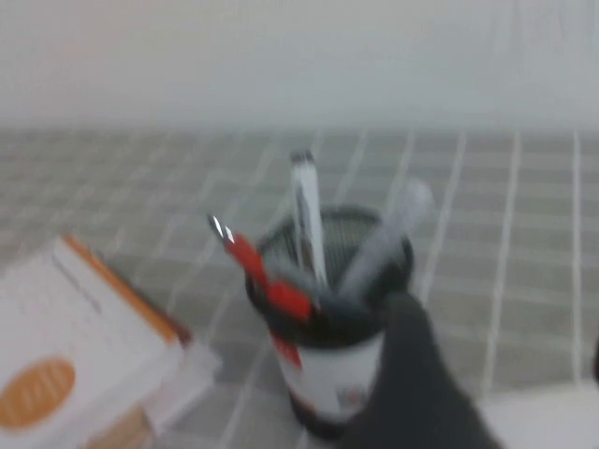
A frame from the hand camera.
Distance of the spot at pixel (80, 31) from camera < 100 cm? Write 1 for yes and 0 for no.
1
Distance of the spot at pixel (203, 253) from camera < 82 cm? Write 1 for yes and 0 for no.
1
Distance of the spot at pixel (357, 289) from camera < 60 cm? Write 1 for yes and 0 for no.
1
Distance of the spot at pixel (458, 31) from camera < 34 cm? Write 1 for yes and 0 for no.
0
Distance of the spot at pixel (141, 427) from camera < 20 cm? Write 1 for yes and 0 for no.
0
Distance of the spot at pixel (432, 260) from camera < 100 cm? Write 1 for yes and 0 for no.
1
